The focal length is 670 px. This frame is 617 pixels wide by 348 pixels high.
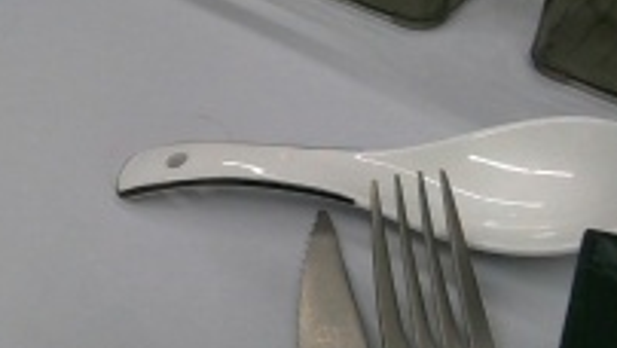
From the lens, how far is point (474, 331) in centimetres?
15.5

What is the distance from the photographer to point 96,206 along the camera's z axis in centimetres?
18.4

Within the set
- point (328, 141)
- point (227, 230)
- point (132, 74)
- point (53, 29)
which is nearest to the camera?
point (227, 230)

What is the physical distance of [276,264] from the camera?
0.170 metres

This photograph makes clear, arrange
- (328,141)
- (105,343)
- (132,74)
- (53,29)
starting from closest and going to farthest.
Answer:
(105,343)
(328,141)
(132,74)
(53,29)

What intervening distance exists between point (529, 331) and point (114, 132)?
0.128 meters

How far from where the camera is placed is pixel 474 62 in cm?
22.0

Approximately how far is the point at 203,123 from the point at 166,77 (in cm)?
2.8

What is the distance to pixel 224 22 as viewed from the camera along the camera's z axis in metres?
0.241

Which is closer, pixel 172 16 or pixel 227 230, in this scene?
pixel 227 230

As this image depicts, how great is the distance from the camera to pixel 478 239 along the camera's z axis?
167 mm

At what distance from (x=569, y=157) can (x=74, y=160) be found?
135 millimetres

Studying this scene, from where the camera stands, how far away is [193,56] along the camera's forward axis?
0.228 m

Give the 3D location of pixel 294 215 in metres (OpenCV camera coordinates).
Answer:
(-0.004, 0.011, 0.180)

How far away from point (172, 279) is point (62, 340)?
0.031 meters

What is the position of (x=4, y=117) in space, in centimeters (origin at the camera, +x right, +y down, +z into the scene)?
(-10.2, -1.9, 21.1)

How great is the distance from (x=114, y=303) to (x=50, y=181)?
2.00 inches

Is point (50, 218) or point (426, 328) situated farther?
point (50, 218)

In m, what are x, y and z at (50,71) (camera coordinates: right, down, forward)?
(-0.092, -0.037, 0.227)

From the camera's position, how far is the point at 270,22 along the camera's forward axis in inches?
9.41

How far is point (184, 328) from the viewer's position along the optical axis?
157 mm

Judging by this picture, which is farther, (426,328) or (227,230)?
(227,230)

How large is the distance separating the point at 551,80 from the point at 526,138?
1.67 inches
